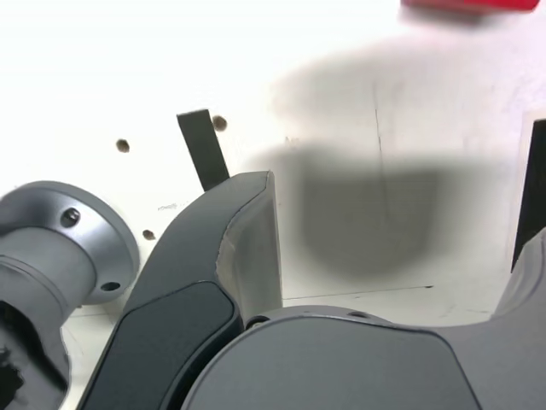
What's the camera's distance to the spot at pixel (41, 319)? 18.1 cm.
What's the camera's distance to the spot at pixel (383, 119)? 18.1 cm.
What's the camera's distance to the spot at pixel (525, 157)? 18.4 cm.
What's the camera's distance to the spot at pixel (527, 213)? 20.0 cm.
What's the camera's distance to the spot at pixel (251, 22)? 16.5 cm.
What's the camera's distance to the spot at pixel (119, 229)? 22.7 cm.
